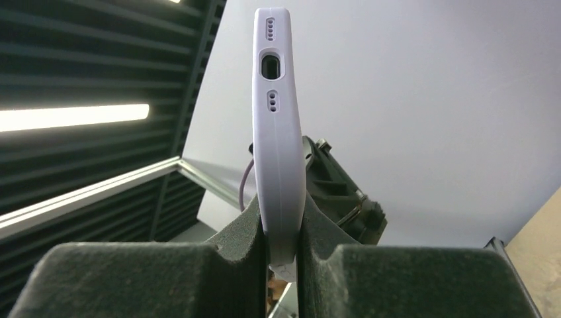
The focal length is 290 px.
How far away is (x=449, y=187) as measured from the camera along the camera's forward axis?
0.696 m

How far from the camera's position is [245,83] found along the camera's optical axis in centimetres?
83.5

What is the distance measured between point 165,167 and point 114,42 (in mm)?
1696

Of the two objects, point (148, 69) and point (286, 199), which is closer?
point (286, 199)

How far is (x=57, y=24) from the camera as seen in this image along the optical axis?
1.758 metres

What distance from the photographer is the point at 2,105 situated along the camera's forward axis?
5.649 ft

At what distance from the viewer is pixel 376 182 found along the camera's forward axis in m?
0.765

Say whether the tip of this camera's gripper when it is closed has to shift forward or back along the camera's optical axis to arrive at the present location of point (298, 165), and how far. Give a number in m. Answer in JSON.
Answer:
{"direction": "back", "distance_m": 0.065}

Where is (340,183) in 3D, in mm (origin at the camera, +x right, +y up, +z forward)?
(52, -19, 276)

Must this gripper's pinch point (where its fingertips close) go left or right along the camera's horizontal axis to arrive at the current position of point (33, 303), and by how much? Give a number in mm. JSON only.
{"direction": "left", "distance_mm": 26}

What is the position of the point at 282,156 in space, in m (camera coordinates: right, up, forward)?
(-0.001, 0.002, 0.084)

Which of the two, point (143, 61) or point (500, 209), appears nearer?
point (500, 209)

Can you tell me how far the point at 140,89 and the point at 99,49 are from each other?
1.509 ft

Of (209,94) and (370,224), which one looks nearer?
(370,224)

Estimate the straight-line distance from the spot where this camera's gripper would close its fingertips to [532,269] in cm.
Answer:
62.8

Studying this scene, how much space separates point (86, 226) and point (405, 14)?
2.973 m

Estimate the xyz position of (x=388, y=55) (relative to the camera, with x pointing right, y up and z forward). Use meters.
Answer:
(0.240, 0.253, 0.672)

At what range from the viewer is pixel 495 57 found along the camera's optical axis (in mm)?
592

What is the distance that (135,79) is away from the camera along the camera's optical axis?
235.3 centimetres

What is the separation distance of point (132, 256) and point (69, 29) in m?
2.417

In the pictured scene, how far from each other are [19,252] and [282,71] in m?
2.994

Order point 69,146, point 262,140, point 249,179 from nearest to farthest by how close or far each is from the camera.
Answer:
1. point 262,140
2. point 249,179
3. point 69,146

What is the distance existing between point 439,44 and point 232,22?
0.532m

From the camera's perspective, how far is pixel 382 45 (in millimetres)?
670

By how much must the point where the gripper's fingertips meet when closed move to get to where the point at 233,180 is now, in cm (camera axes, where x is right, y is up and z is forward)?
(-17.3, -4.0, 80.5)

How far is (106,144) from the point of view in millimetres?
2402

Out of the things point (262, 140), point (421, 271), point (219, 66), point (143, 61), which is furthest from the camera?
point (143, 61)
